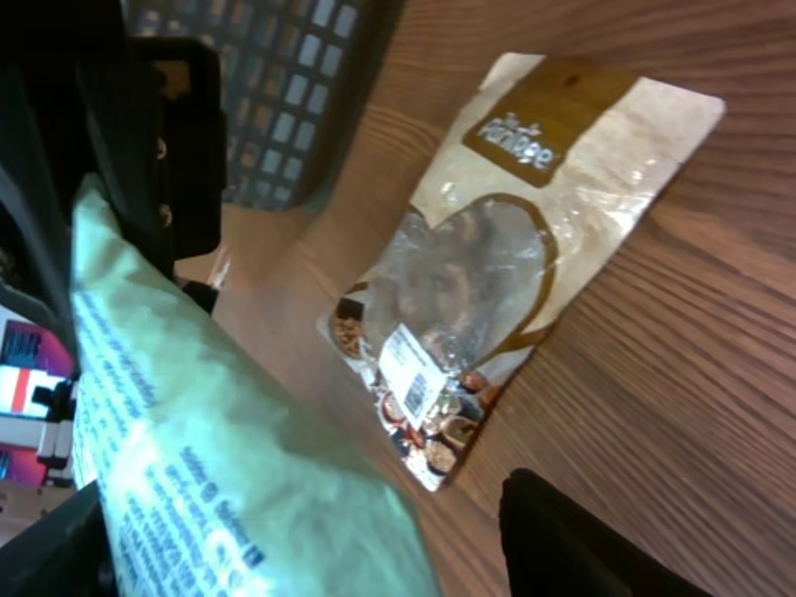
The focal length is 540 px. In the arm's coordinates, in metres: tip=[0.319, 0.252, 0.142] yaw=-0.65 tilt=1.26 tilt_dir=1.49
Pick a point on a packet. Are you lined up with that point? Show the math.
Packet: pixel (576, 133)
Spot straight below the gripper: (770, 537)
Offset right in the image: about -0.014 m
Offset up in the image: about 0.173 m
Image right, in the arm's axes = (cos(yaw), sin(yaw)) = (cos(-0.65), sin(-0.65)) = (0.796, -0.605)
Image up, in the arm's axes = (-sin(yaw), cos(yaw)) = (0.605, 0.796)
Move = offset right * image right + offset up * image up = -0.014 * (0.796, -0.605) + 0.173 * (0.605, 0.796) = (0.094, 0.146) m
Target = tip + move = (0.319, 0.252) + (0.094, 0.146) = (0.413, 0.398) m
Length of the move = sqrt(0.094^2 + 0.146^2) = 0.174 m
Lined up (within 0.02 m)? 0.174 >= 0.02, so no
